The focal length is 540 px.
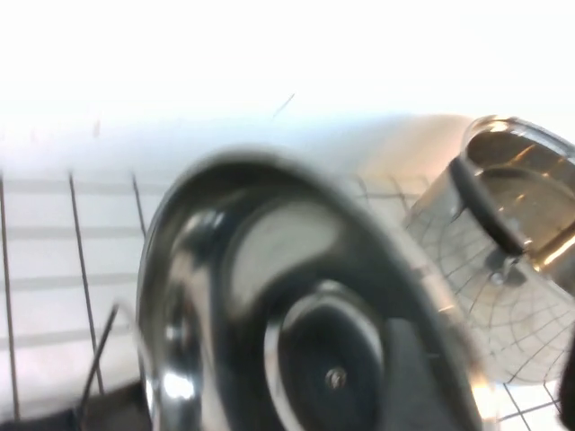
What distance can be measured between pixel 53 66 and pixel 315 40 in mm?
202

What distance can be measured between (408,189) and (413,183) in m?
0.017

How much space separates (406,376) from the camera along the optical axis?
8.6 centimetres

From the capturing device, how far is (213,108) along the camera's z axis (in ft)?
1.597

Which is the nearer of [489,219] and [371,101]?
[489,219]

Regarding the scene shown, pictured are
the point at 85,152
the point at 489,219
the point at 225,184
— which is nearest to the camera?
the point at 225,184

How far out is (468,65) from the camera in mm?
519

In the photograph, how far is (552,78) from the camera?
576 mm

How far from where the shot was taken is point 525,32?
1.663 feet

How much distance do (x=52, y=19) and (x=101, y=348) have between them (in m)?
0.240

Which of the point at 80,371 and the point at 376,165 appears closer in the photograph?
the point at 80,371

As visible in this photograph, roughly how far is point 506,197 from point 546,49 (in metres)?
0.150

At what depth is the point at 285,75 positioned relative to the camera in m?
0.454

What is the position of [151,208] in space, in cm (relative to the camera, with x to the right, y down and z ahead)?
(-12.8, -1.3, 52.2)

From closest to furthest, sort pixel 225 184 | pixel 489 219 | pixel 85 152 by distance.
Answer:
1. pixel 225 184
2. pixel 489 219
3. pixel 85 152

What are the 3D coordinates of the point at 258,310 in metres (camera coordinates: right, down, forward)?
(-0.013, 0.046, 0.283)

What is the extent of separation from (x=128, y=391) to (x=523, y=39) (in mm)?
462

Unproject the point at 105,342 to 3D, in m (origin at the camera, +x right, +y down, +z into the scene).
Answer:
(-0.133, 0.090, 0.408)

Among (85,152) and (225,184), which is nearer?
(225,184)

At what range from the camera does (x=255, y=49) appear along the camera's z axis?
0.430 metres

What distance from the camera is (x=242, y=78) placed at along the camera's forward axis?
0.455 metres

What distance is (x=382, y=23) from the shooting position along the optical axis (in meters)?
0.437

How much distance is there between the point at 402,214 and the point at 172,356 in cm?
36.0
